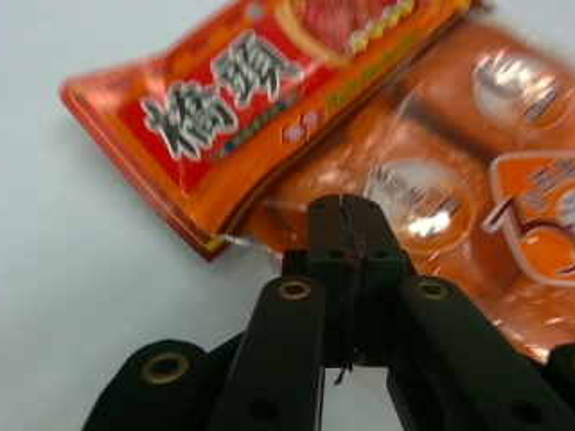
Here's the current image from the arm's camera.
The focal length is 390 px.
Tell me the distance from the camera to the orange multipack at x=500, y=180. A rough figure will do. Answer in a sentence.
=> The camera is 0.13 meters from the orange multipack at x=500, y=180.
What's the depth to the red packet at x=248, y=99? A rough figure will do. Tell me briefly.
=> Close to 0.16 meters.
Find the distance between point x=18, y=241 and the camera. A rough figure will do. Tell me briefly.
=> 0.15 meters.
